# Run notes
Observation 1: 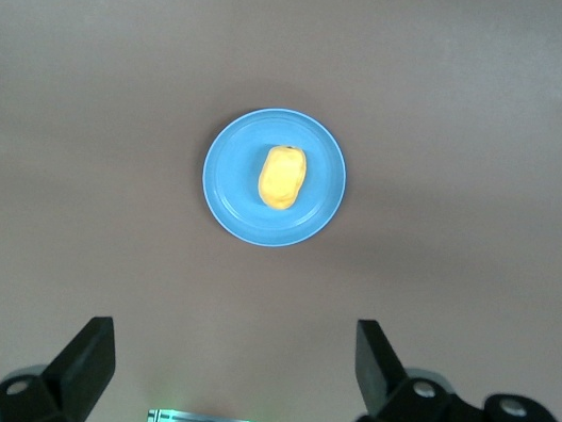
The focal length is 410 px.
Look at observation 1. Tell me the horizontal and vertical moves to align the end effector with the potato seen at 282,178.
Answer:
right by 1.4 inches and up by 0.6 inches
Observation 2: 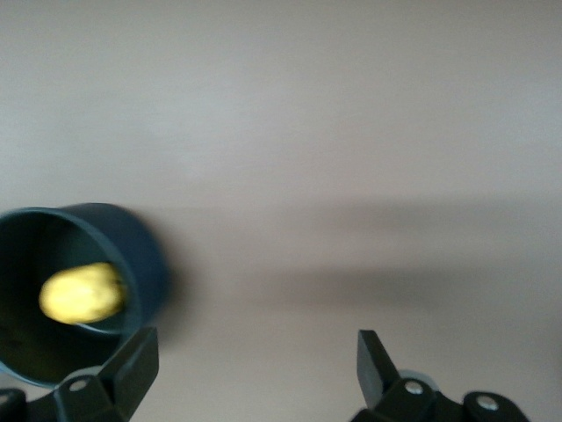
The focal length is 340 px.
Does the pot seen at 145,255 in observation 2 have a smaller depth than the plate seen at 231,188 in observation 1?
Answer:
yep
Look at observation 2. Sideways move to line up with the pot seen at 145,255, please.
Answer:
left by 4.7 inches
